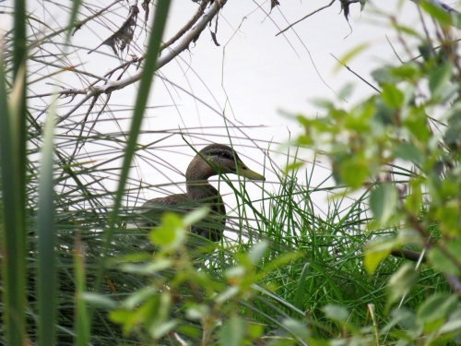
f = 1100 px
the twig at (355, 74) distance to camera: 142 cm
